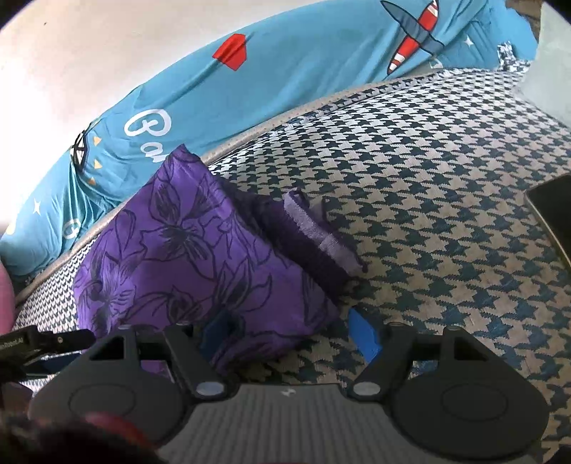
Between point (257, 183) and point (80, 250), the object deeper in the scene is point (80, 250).
Between point (313, 125) and point (248, 225), the object deeper in the scene is point (313, 125).
Between point (450, 241) and point (117, 172), the object deeper in the scene is point (117, 172).
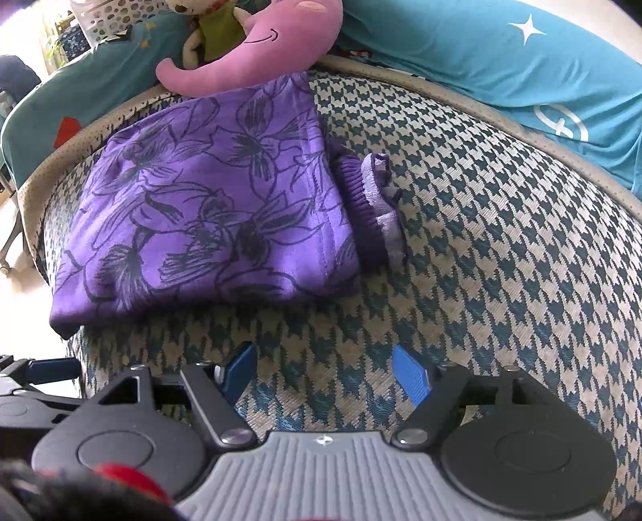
Between point (240, 105) and point (504, 245), the object deeper in the scene is point (240, 105).
Between point (464, 79) and point (213, 332), the object deeper in the scene is point (464, 79).
Between point (459, 222) and point (440, 333), the object deeper in the scene is point (459, 222).
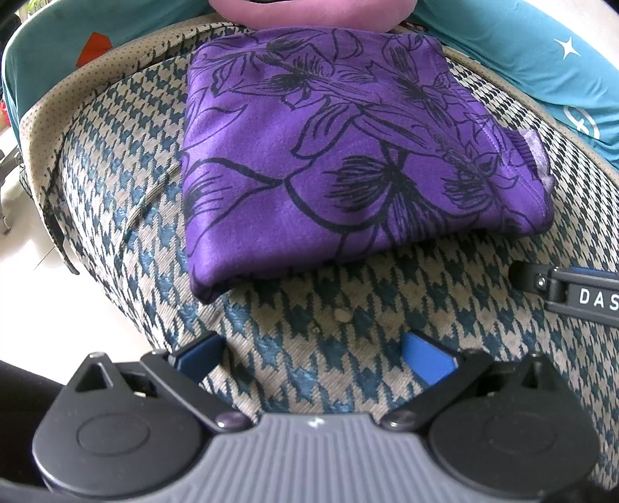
Between point (517, 233) and point (117, 79), the object deeper in the scene is point (117, 79).
Between point (157, 217) and point (424, 104), the object deeper in the scene is point (424, 104).
Between point (159, 158) and point (368, 219), the object deeper in the scene is point (159, 158).
